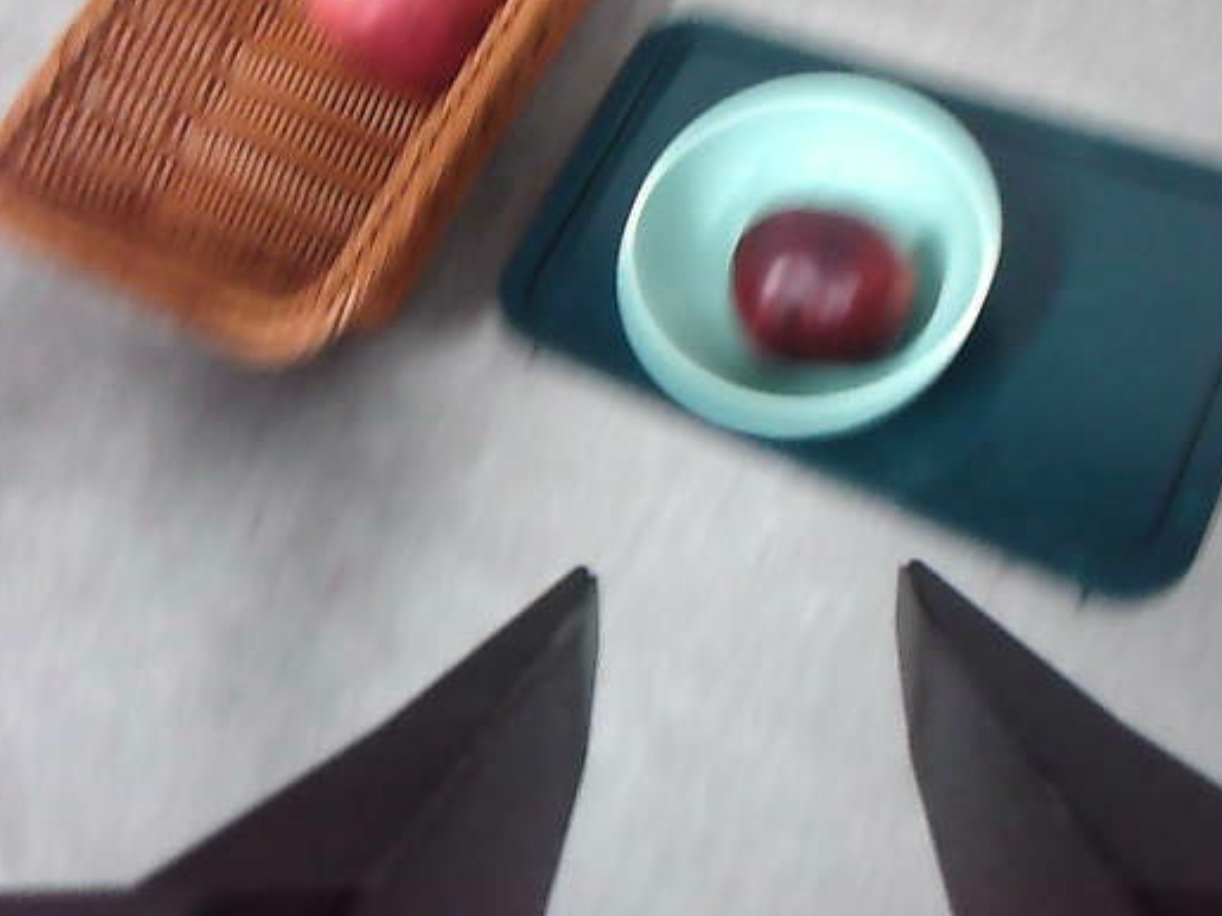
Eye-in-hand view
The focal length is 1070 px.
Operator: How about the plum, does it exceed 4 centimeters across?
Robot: yes
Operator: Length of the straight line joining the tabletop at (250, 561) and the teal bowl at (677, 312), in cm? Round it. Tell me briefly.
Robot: Around 19 centimeters.
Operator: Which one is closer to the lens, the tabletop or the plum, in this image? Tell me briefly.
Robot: The plum, by the look of it.
